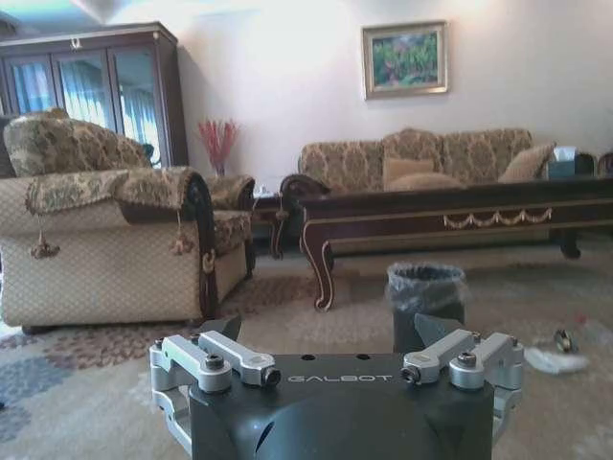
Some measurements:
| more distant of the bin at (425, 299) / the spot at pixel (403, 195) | spot at pixel (403, 195) |
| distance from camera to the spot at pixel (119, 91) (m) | 3.41 |
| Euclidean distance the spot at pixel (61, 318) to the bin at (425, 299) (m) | 1.50 |
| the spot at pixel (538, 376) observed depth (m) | 1.02 |
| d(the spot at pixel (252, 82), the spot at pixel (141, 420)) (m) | 3.39 |
